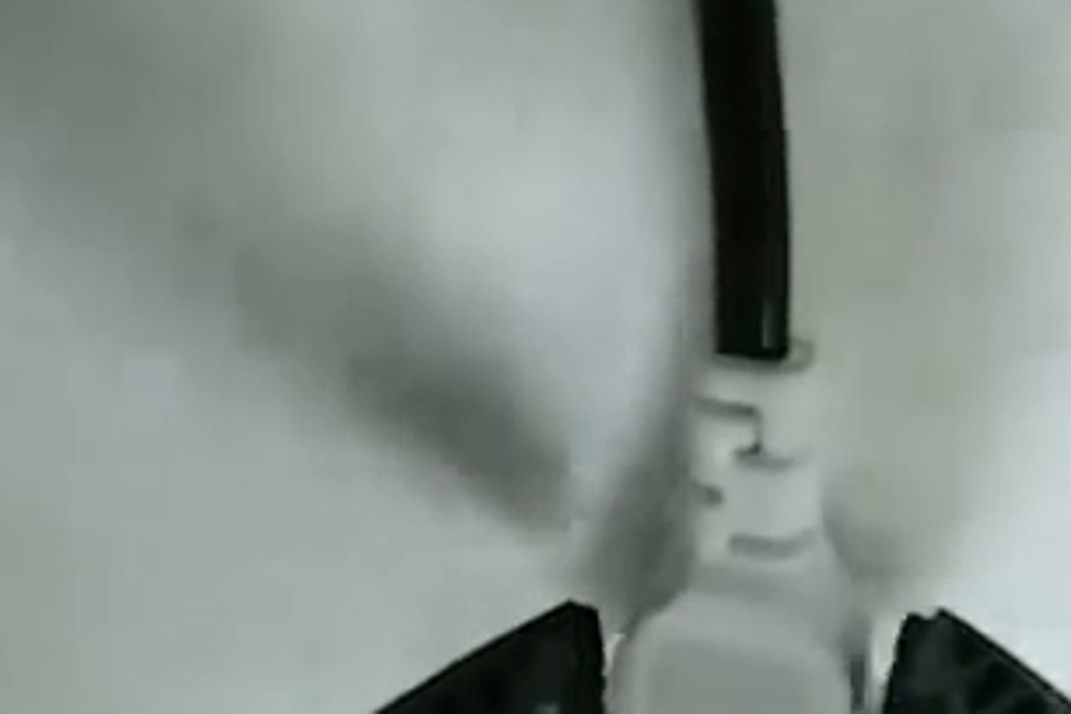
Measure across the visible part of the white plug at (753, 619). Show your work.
Physical size ≈ 1.7 cm
Edges: (638, 619), (866, 619)
Size in the image = 866 - 638 = 228 px
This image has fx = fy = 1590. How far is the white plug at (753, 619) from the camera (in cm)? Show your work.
Depth = focal length · physical size / size in the image = 1590 · 1.7 / 228 = 11.9 cm
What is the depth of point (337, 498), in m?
0.13
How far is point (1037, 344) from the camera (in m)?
0.11
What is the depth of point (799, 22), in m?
0.10
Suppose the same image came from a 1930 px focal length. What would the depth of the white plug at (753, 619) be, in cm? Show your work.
Depth = focal length · physical size / size in the image = 1930 · 1.7 / 228 = 14.4 cm
